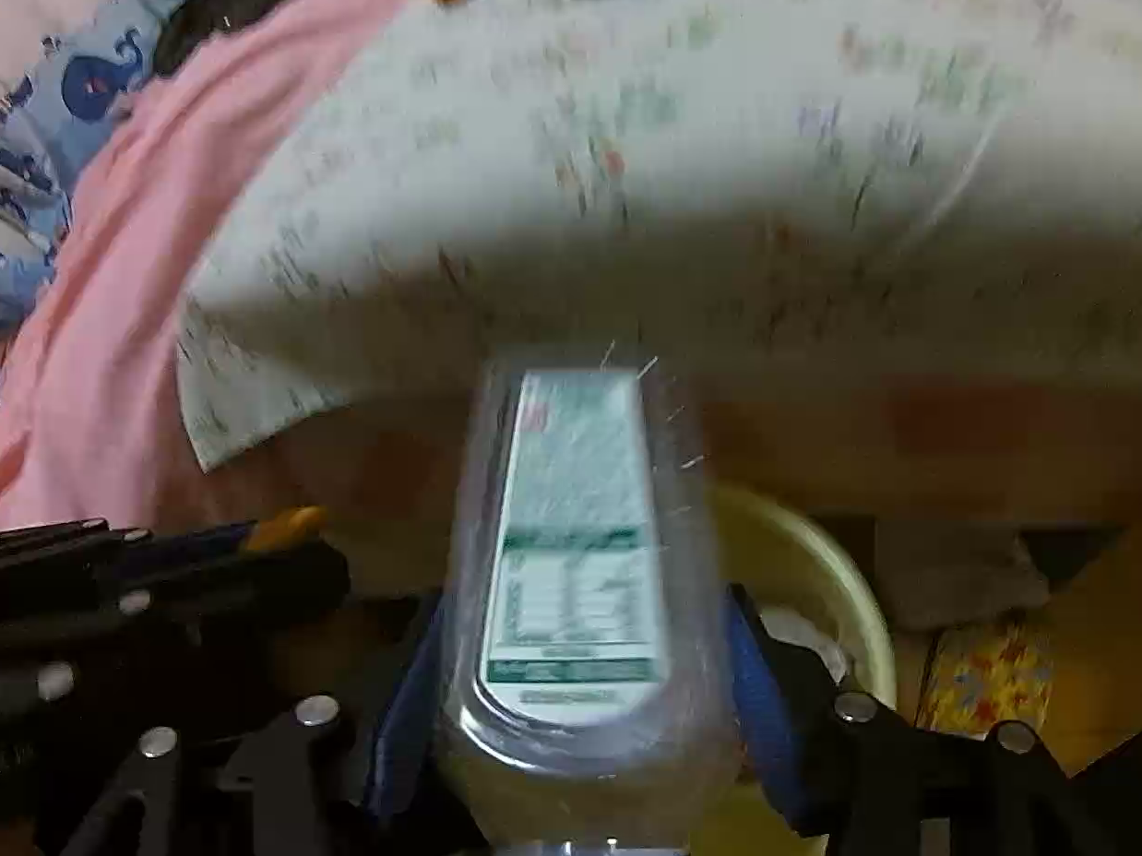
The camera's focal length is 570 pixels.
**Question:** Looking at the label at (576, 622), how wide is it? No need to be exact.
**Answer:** 3 cm.

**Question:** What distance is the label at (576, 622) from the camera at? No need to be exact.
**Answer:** 9 cm.

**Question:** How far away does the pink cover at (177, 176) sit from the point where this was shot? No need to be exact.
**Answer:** 25 cm.

